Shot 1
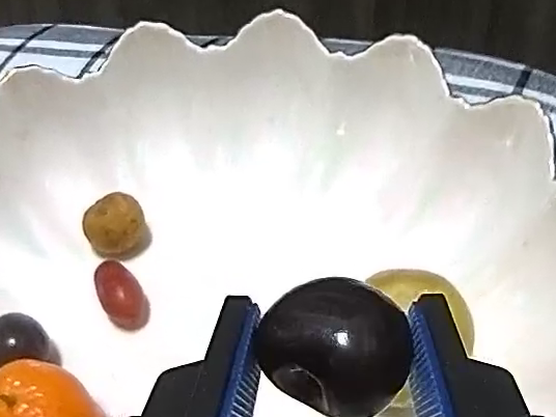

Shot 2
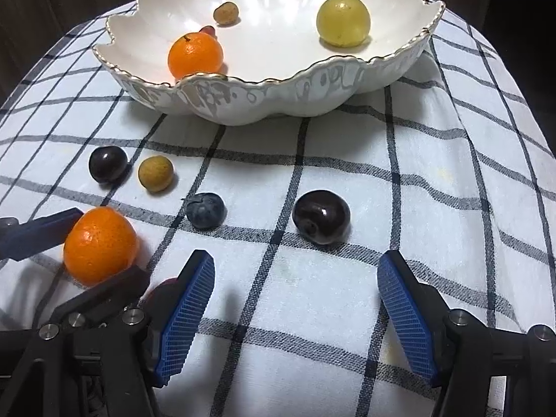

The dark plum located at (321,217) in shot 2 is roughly 2.9 cm across.
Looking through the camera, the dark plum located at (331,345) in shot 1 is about 10.5 cm away.
